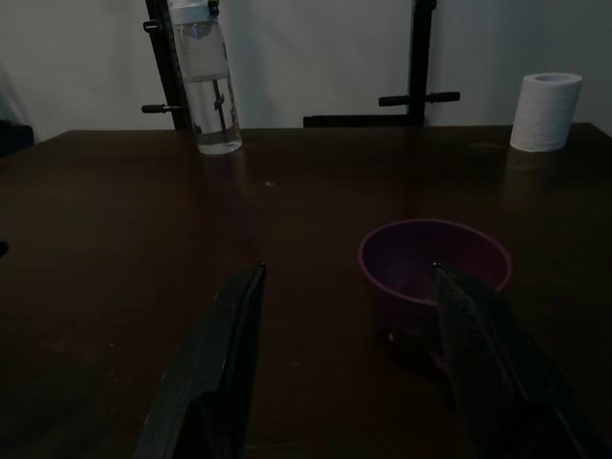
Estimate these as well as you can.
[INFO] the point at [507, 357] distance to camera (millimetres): 71
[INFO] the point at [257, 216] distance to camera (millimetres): 440
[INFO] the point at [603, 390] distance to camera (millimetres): 220
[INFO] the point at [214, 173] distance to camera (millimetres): 563
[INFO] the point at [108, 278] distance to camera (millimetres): 356
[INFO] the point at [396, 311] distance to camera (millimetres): 218
